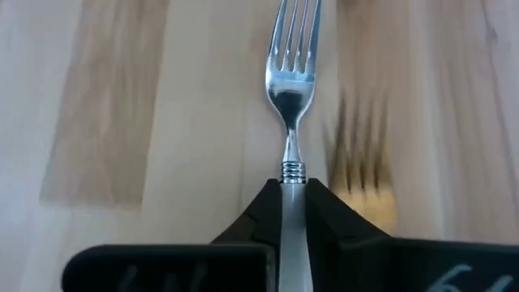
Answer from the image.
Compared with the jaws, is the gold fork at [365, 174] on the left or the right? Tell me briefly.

Right!

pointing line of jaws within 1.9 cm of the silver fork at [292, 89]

No.

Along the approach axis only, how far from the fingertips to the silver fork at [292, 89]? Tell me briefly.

3.4 cm more.

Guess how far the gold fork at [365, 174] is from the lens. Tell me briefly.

Roughly 12.0 cm.

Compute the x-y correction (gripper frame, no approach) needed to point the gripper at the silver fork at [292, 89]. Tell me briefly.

You'd move 0.3 cm to the right and 3.6 cm up.

